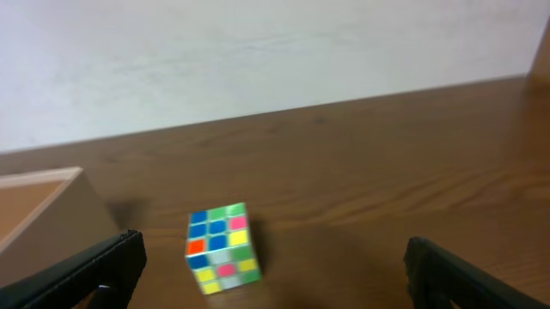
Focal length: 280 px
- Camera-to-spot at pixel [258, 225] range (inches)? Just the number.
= 13.1
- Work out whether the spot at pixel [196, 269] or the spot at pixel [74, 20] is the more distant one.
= spot at pixel [74, 20]
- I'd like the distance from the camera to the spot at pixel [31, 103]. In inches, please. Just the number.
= 22.6
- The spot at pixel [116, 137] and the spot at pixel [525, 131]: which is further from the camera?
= spot at pixel [116, 137]
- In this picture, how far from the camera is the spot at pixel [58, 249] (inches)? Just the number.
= 10.3
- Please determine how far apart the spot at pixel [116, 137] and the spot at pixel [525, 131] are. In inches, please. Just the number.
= 29.7
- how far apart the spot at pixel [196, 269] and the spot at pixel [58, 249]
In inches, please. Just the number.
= 5.4
